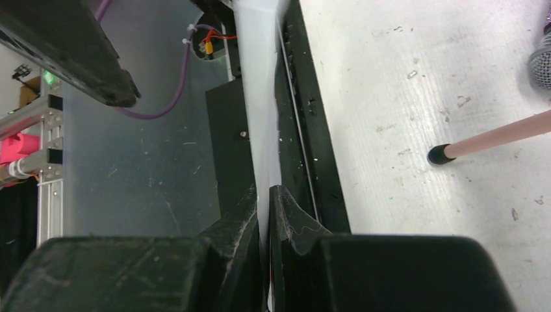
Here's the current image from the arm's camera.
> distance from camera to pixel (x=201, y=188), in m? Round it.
0.42 meters
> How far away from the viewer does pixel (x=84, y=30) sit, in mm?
94 millimeters
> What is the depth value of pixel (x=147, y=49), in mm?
519 millimeters
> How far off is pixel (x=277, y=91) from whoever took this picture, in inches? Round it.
16 inches
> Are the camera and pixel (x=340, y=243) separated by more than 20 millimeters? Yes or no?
Yes
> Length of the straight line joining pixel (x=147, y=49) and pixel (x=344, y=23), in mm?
361 millimeters
